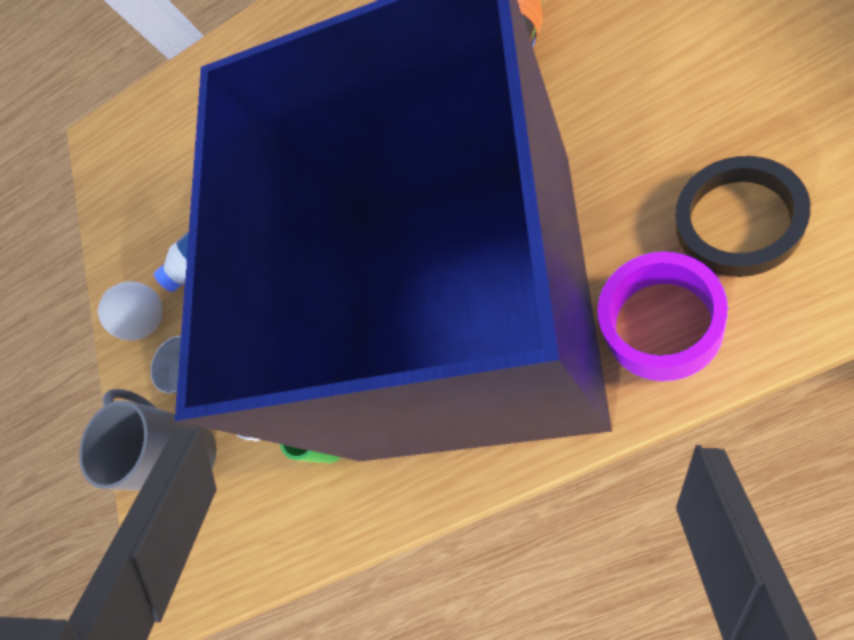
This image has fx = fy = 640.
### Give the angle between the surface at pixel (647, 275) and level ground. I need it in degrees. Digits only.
90

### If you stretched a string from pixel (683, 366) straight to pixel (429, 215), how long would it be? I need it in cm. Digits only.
29.0

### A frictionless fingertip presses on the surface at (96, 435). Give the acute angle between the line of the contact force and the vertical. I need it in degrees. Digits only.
90

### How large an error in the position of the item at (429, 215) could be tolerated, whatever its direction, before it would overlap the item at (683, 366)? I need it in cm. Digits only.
0.7

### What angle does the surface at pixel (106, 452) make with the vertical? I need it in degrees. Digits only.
1

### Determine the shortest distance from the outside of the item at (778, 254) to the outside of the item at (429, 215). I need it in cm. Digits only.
8.0

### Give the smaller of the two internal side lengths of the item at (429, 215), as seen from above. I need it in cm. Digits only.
21.8

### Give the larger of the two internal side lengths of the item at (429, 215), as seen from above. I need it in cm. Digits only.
25.2

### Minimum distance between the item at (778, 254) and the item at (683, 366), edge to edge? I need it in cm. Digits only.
1.3

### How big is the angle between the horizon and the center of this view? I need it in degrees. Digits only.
62

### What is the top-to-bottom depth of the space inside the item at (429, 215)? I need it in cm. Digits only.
23.9

